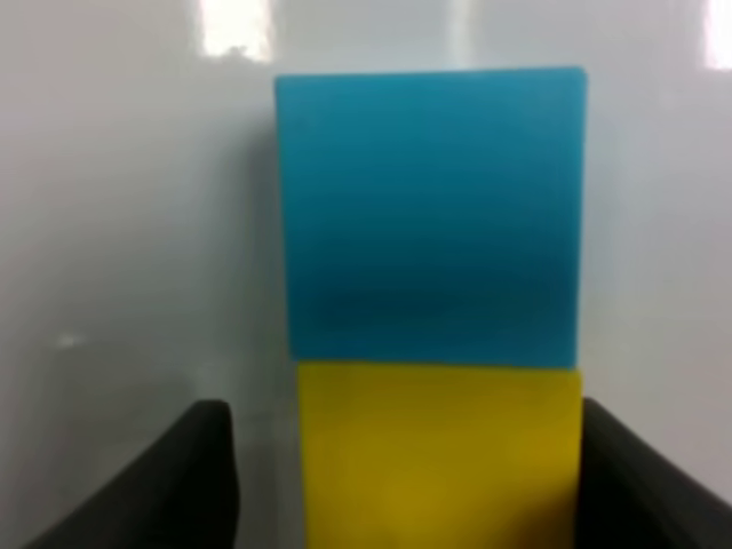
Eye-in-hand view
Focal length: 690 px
Q: 0.2 meters: is the surface at 366,355 farther than that from the camera?
A: Yes
B: No
A: B
Q: 0.054 meters: is the surface at 483,256 farther than that from the camera?
A: No
B: Yes
A: B
Q: 0.07 meters: is the surface at 151,127 farther than that from the camera?
A: Yes
B: No
A: A
Q: 0.26 meters: is the surface at 729,273 farther than that from the camera?
A: Yes
B: No
A: B
Q: 0.05 meters: is the surface at 654,143 farther than that from the camera?
A: No
B: Yes
A: B
